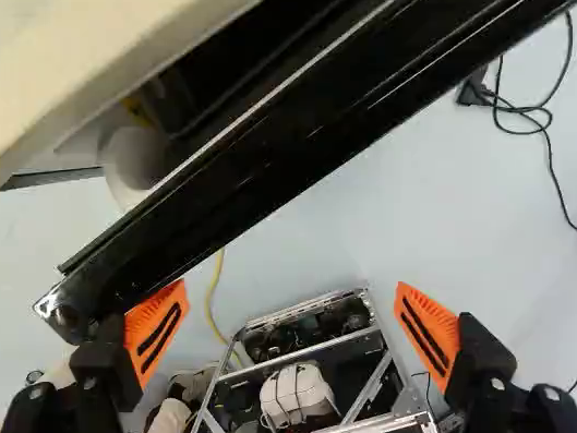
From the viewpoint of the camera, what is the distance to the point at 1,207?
0.985 metres

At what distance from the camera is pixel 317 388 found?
1.951 feet

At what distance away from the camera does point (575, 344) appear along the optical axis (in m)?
1.012

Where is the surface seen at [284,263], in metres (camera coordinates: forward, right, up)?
(0.981, -0.016, -0.181)

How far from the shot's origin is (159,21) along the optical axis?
10.0 cm

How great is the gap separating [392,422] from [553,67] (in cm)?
109.3

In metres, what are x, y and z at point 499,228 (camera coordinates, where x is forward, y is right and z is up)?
(0.915, 0.752, -0.044)

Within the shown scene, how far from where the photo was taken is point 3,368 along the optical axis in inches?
46.98

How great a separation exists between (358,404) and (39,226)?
125.1 cm

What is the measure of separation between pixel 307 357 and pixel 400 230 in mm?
541

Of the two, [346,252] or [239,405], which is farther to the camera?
[346,252]

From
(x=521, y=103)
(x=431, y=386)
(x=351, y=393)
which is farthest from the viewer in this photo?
(x=431, y=386)

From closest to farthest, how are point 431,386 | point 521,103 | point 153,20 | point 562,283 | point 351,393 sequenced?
point 153,20
point 351,393
point 521,103
point 562,283
point 431,386

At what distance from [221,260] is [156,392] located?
748mm

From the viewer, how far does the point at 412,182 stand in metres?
0.893

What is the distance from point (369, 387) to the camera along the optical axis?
20.89 inches

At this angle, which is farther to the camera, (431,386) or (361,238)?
(431,386)

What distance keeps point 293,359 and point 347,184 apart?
576mm

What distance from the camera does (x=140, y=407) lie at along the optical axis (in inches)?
45.83

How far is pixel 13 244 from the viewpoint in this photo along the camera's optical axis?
1020 mm

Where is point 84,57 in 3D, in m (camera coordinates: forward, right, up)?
(0.105, -0.081, 0.063)

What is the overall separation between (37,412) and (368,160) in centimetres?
90.9

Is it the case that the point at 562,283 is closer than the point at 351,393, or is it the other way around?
the point at 351,393
